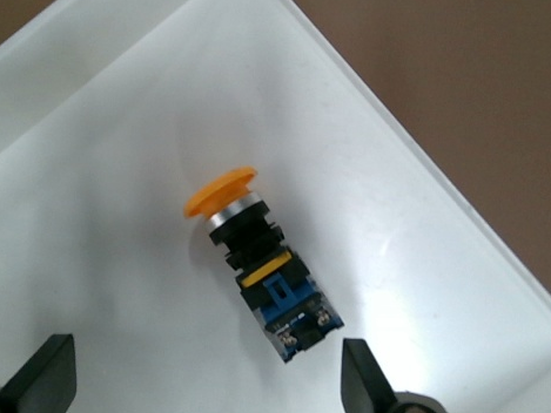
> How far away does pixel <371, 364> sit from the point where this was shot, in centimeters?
It's about 13.2 cm away.
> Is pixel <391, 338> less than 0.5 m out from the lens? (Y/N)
Y
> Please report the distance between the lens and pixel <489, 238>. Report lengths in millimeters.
Its depth is about 219 mm.
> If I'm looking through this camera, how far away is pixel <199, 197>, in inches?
7.4 in or so.
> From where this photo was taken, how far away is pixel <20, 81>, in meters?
0.193 m or so.
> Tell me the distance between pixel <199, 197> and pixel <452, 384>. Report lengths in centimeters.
Roughly 14.1 cm in a straight line.
